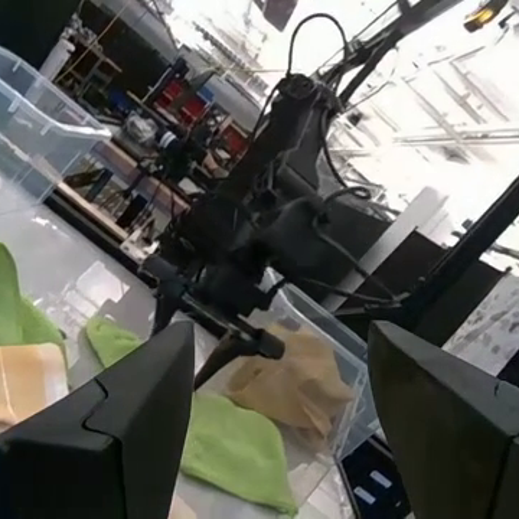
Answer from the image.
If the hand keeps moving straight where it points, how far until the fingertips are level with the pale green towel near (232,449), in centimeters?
28.9 cm

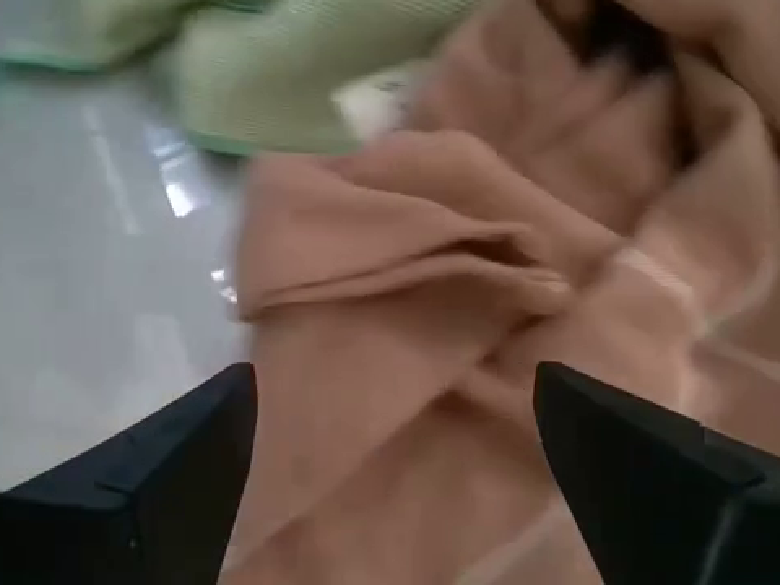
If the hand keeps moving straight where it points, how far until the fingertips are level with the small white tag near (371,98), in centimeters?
15.5 cm

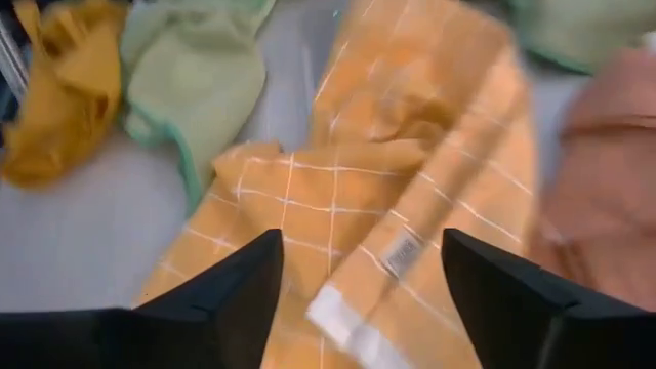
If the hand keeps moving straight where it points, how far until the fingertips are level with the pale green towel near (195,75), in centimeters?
23.7 cm

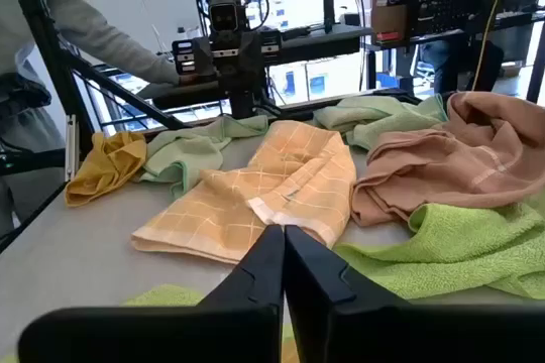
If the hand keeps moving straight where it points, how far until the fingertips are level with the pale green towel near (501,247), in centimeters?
16.0 cm

